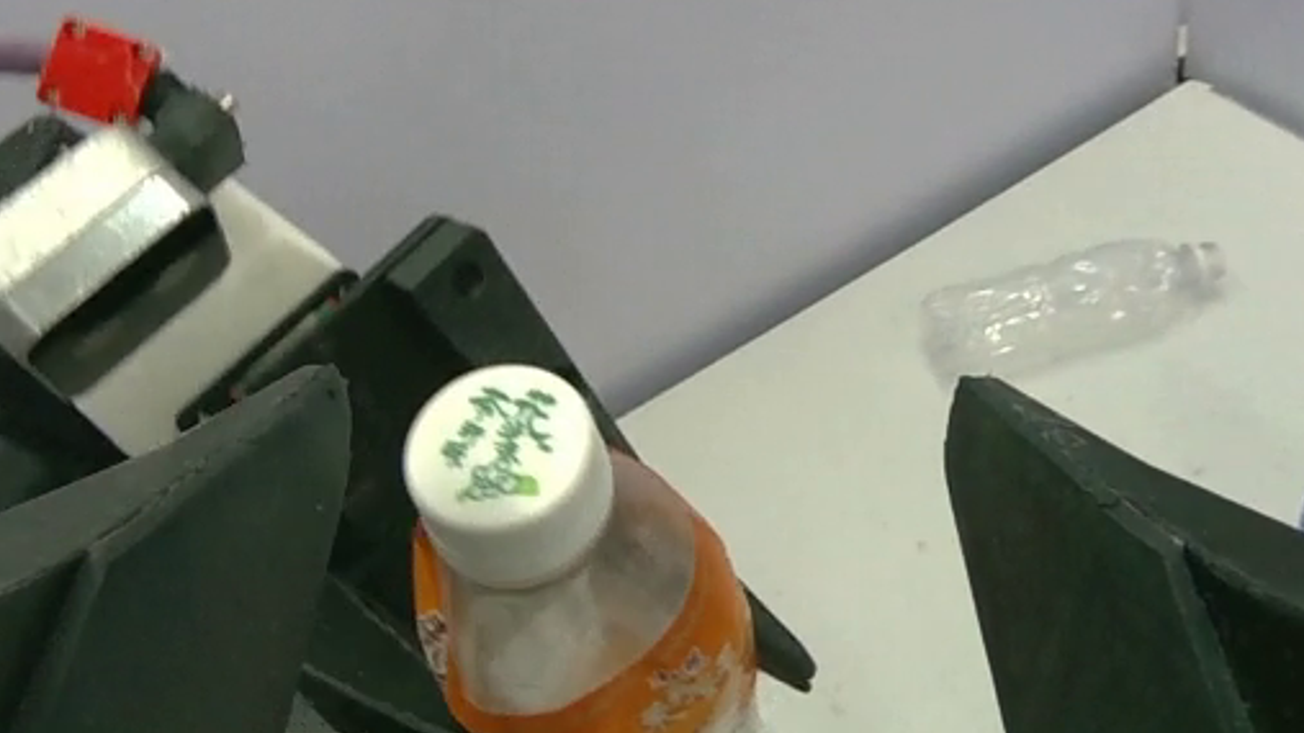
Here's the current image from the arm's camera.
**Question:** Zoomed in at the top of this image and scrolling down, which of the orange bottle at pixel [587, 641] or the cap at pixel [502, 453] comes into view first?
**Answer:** the cap

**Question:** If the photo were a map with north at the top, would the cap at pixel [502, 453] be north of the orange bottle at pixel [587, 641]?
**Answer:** yes

